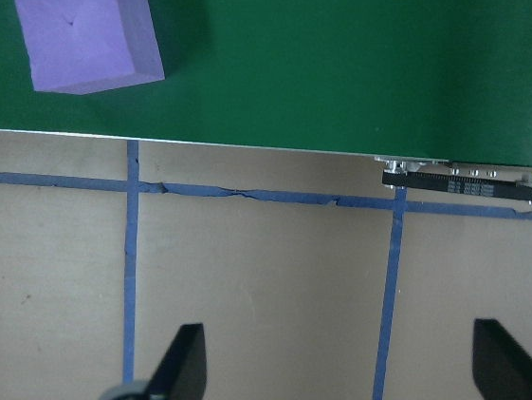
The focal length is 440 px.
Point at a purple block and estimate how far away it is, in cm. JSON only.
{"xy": [89, 29], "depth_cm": 25.9}
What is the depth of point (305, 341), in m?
0.415
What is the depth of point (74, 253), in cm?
40.1
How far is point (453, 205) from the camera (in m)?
0.396
